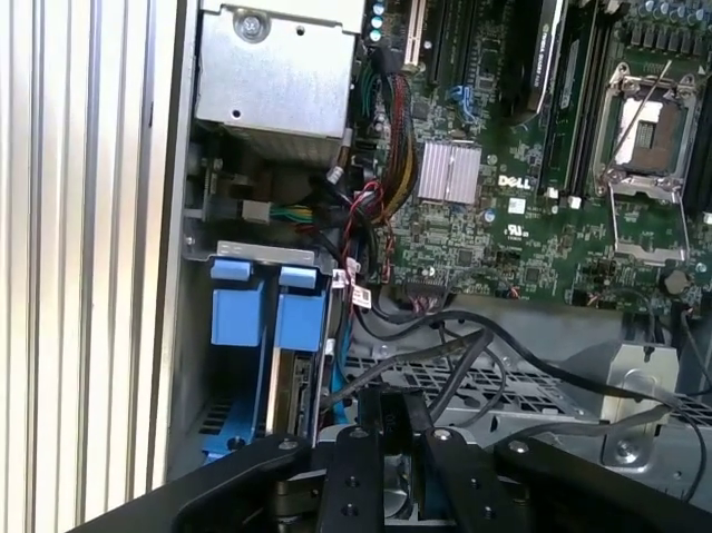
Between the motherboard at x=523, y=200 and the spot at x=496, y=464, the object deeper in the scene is the motherboard at x=523, y=200.
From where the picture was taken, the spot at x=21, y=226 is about 330 millimetres away.
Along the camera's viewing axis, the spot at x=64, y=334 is 343 millimetres out.
